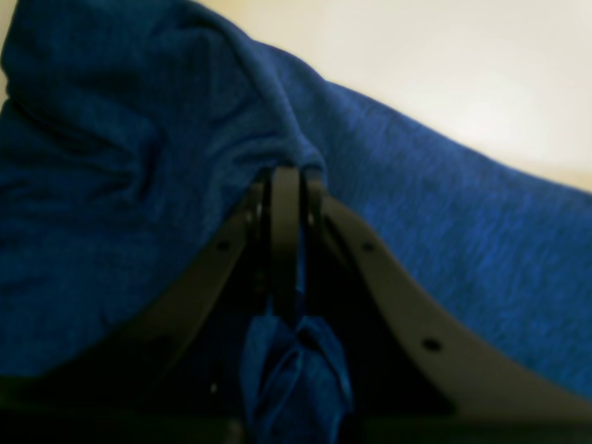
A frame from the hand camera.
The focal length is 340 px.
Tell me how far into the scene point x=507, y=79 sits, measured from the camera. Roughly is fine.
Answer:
Looks like 13 centimetres.
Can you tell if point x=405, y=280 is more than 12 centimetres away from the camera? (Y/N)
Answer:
N.
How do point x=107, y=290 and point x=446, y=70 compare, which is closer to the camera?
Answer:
Going with point x=446, y=70.
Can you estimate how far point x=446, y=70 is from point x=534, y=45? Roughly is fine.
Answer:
Estimated: 3 centimetres.
